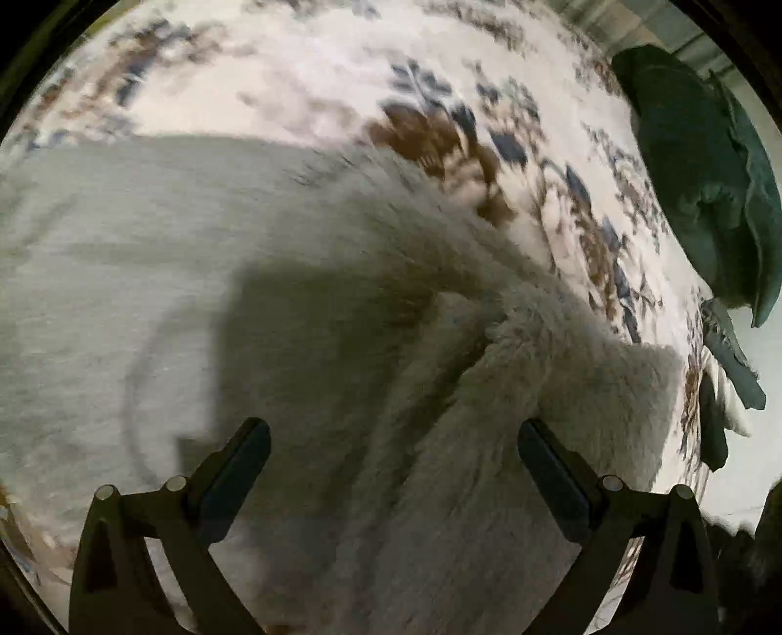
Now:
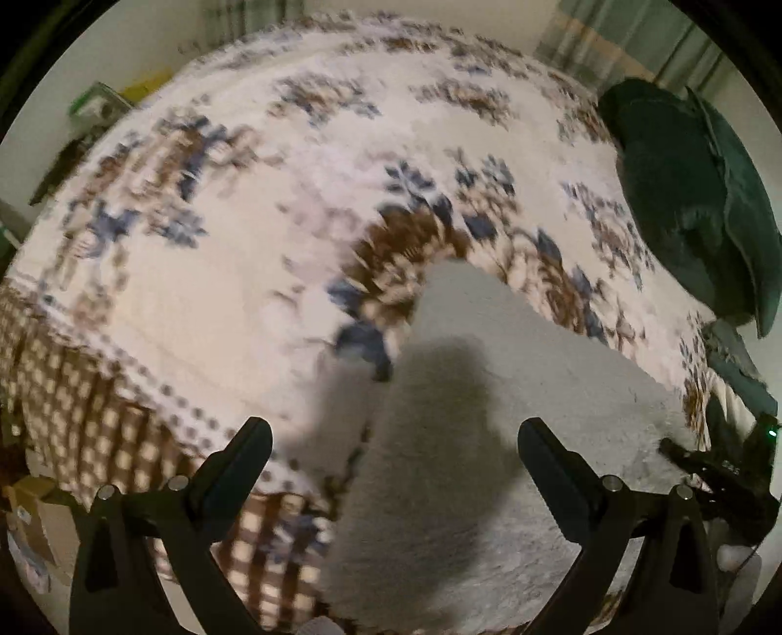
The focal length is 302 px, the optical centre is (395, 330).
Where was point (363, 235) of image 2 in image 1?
[360, 133]
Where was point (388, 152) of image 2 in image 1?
[393, 49]
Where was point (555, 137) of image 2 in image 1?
[573, 79]
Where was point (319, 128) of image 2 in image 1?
[306, 22]
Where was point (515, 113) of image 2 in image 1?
[533, 46]
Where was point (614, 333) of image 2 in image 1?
[638, 297]
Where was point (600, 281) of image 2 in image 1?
[625, 236]
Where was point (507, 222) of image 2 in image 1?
[535, 149]
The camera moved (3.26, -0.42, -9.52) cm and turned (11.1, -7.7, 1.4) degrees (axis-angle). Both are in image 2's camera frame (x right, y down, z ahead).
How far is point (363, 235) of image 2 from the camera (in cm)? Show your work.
In image 1: (360, 133)
Lens distortion: too large to triangulate
Estimated depth ≈ 30.8 cm
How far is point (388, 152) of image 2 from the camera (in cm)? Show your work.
In image 1: (393, 49)
Lens distortion: too large to triangulate
Estimated depth ≈ 35.1 cm
